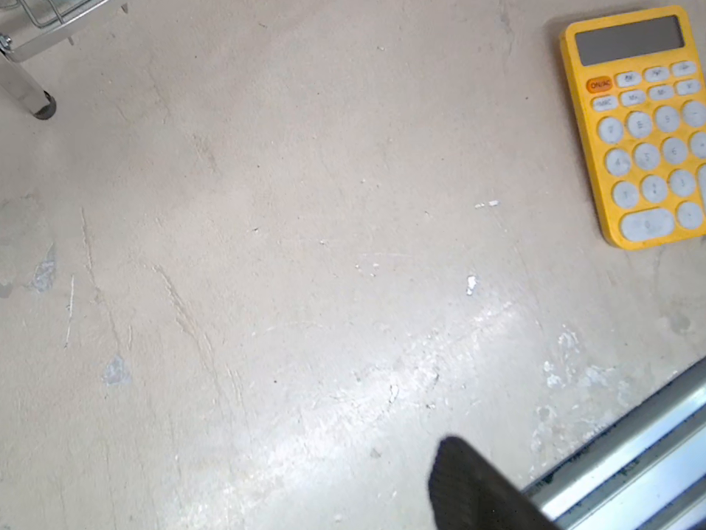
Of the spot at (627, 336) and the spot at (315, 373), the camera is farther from the spot at (627, 336).
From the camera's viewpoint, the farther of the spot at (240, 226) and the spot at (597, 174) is the spot at (597, 174).
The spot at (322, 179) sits 0.32 m from the camera.
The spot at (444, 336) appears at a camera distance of 0.35 m.
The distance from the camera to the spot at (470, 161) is 0.35 m.
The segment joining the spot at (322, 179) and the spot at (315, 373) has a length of 0.11 m.
